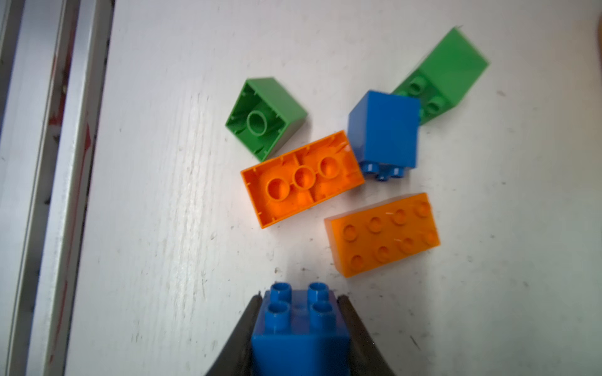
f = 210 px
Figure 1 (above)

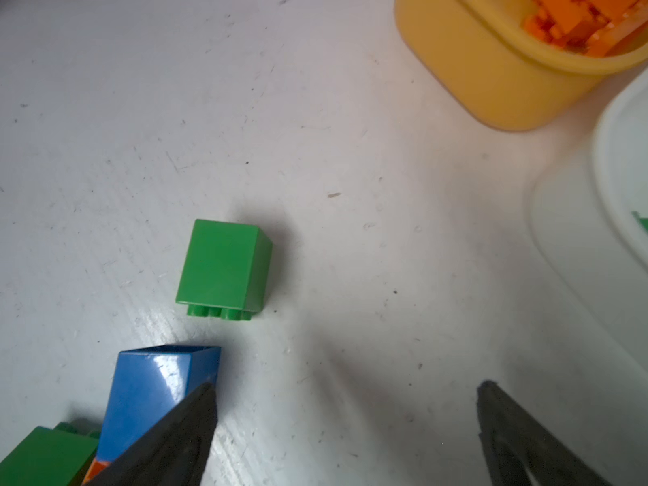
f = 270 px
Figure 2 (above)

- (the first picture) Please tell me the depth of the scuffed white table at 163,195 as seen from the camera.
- 129 millimetres
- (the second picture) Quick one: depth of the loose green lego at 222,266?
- 134 millimetres
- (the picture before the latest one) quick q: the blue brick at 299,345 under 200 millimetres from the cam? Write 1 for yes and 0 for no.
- 1
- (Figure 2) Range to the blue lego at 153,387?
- 123 millimetres
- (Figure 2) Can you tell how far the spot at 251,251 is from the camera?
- 135 millimetres
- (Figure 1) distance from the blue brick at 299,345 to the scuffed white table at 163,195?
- 111 millimetres
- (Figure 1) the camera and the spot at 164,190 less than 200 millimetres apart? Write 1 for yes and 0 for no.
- 1
